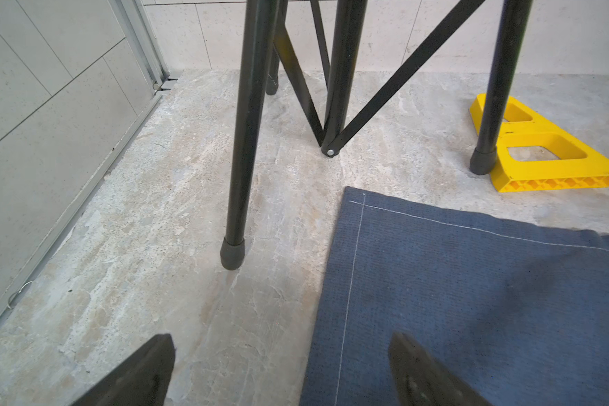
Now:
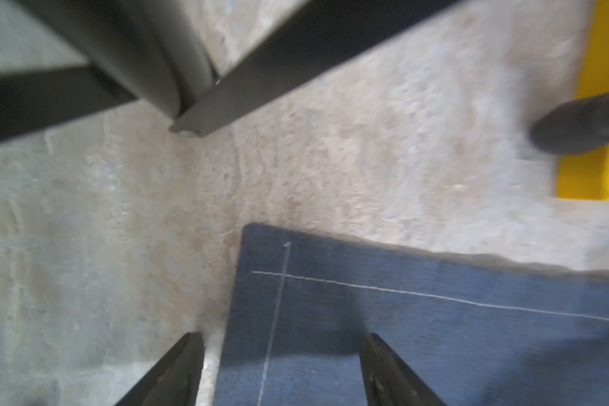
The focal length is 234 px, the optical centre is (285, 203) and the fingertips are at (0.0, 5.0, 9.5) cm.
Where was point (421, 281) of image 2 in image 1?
[435, 215]
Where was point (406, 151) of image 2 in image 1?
[412, 171]
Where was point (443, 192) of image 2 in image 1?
[435, 185]
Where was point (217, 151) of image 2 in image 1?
[334, 167]
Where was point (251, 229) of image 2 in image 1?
[348, 187]
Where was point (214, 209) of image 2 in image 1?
[332, 183]
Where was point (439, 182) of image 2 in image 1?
[432, 182]
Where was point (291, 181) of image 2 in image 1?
[364, 177]
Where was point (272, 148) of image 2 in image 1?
[355, 167]
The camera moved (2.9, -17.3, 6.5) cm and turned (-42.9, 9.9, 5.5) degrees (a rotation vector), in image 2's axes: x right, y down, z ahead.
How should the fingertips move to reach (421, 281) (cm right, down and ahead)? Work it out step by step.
In image 1: (435, 215)
Lens distortion: small
Without the rotation = (435, 215) rotated by (42.9, -9.9, -5.5) degrees = (409, -1)
Disparity in y = -1 - 281 = -282 px
Pixels from centre = -1 - 203 = -204 px
Depth = (focal length × move down - pixels from centre × move ahead) / disparity = (234 × (-17.3) - (-204) × 6.5) / (-282) = (-4048.2 - (-1326)) / (-282) = -2722.2 / (-282) = 9.7 cm
Right of the camera ≈ 5.6 cm
Down from the camera ≈ 3.0 cm
From the fingertips = (right, down, depth) - fingertips = (5.6, 3.0, 9.7) - (0.0, 5.0, 9.5) = (5.6, -2.0, 0.2) cm
Is that point where the fingertips would close? no
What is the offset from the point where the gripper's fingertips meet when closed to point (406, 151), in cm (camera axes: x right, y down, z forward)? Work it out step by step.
In image 1: (412, 171)
Lens distortion: small
Without the rotation = (412, 171) rotated by (42.9, -9.9, -5.5) degrees = (400, -84)
Disparity in y = -84 - 151 = -235 px
Pixels from centre = -84 - 203 = -287 px
Depth = (focal length × move down - pixels from centre × move ahead) / disparity = (234 × (-17.3) - (-287) × 6.5) / (-235) = (-4048.2 - (-1865.5)) / (-235) = -2182.7 / (-235) = 9.3 cm
Right of the camera = (x - centre x) × depth / focal length = (406 - 285) × 9.3 / 234 = 4.8 cm
Down from the camera = (y - centre y) × depth / focal length = (151 - 203) × 9.3 / 234 = -2.1 cm
From the fingertips = (right, down, depth) - fingertips = (4.8, -2.1, 9.3) - (0.0, 5.0, 9.5) = (4.8, -7.1, -0.2) cm
Is that point where the fingertips would close? no
